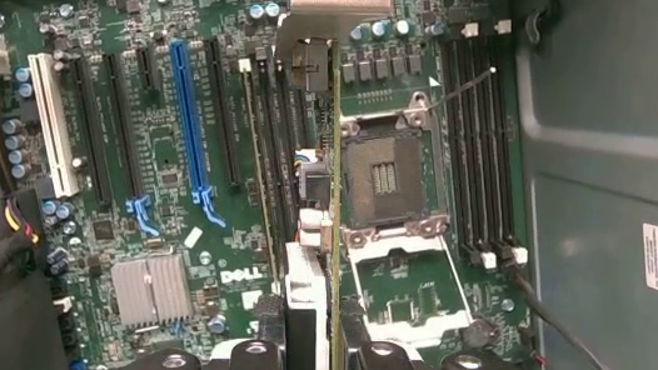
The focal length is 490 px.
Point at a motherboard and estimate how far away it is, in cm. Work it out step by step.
Pixel: (174, 153)
Edge pixels: (11, 164), (516, 127)
Size in the image = √((516 - 11)² + (164 - 127)²) = 506 px
Physical size ≈ 31.9 cm
Depth = focal length · physical size / size in the image = 490 · 31.9 / 506 = 30.9 cm
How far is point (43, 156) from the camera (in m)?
0.305
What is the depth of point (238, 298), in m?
0.322
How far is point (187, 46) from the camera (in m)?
0.300
